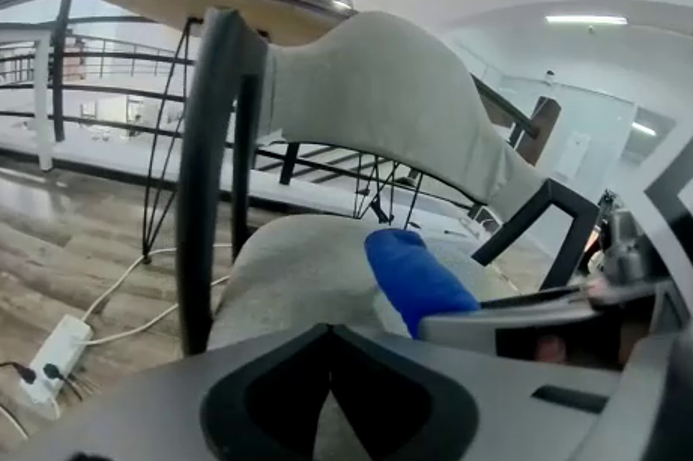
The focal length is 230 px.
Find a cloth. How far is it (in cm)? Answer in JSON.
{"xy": [418, 277], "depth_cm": 14.1}
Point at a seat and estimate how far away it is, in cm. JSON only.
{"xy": [290, 262], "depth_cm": 21.8}
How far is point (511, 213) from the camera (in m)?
0.340
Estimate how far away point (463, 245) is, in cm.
92.3
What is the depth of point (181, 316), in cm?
13.8
